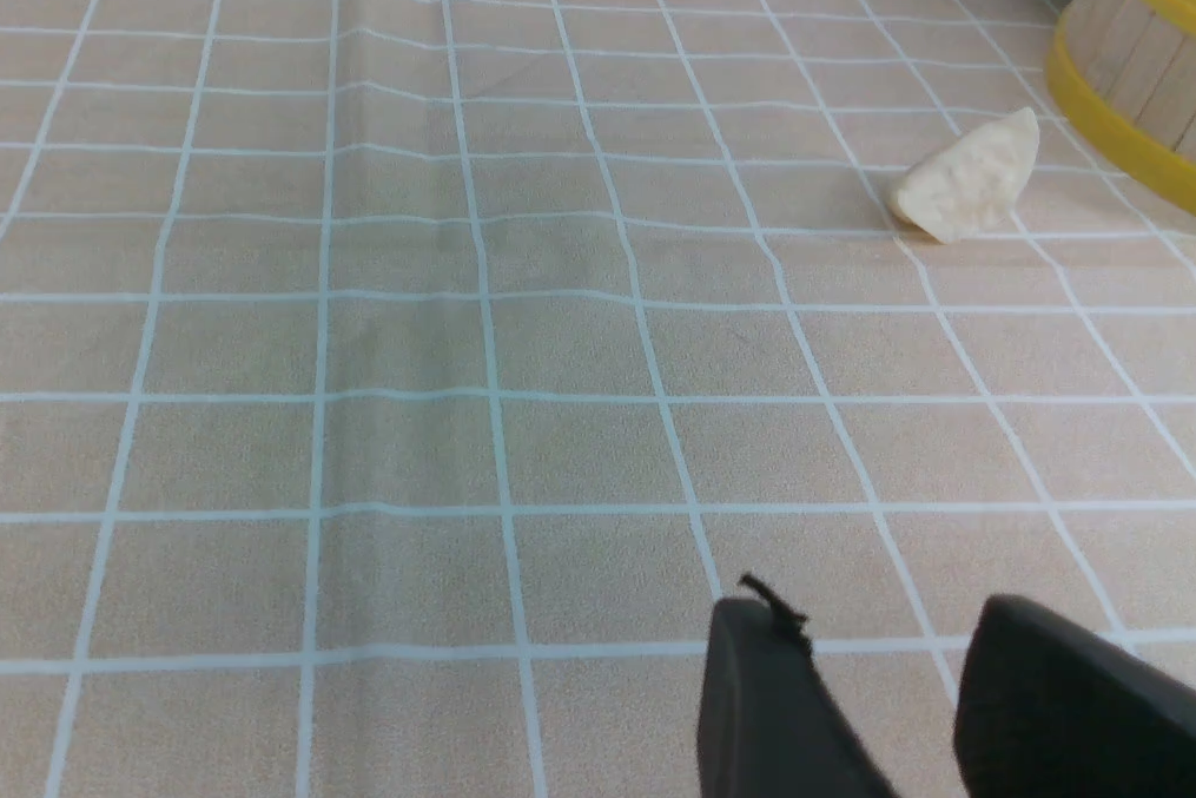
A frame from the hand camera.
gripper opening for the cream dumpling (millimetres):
32
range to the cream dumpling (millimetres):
373
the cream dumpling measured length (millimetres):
54
